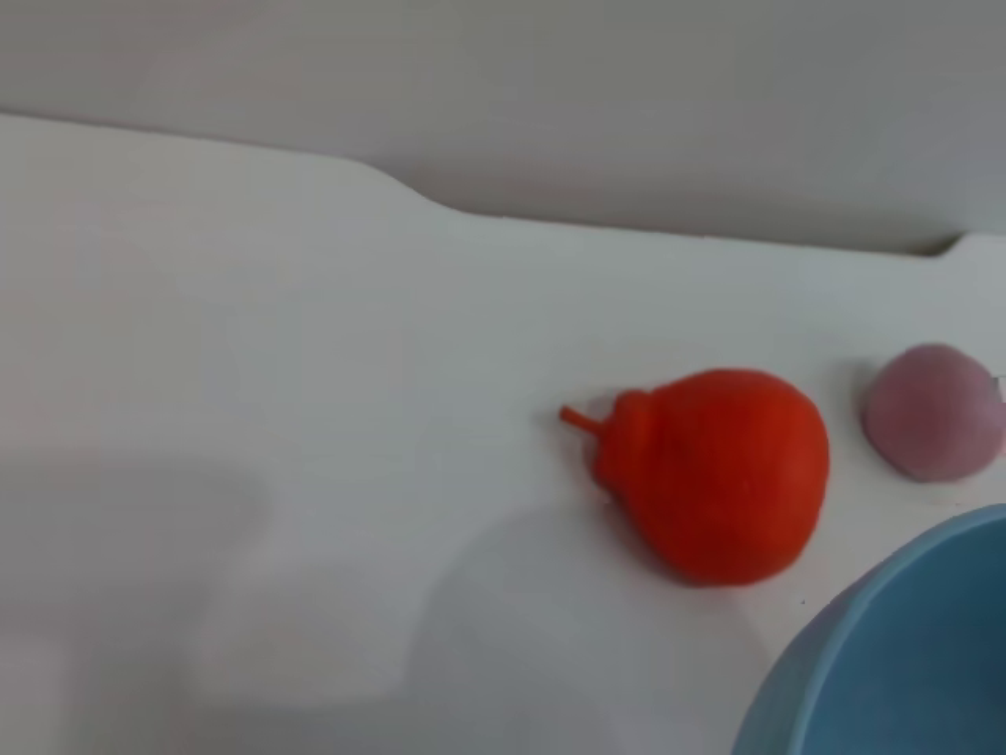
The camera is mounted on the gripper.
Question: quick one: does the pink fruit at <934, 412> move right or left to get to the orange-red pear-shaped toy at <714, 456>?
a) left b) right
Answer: a

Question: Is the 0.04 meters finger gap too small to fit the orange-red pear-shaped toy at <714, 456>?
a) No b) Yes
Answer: b

